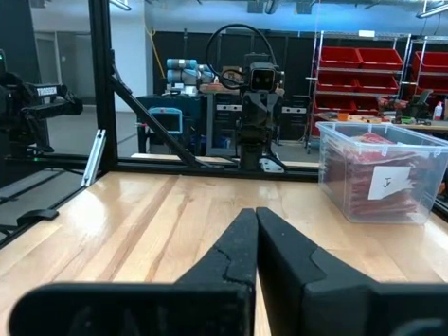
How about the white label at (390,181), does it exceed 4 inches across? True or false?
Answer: false
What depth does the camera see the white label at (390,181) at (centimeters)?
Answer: about 51 centimeters
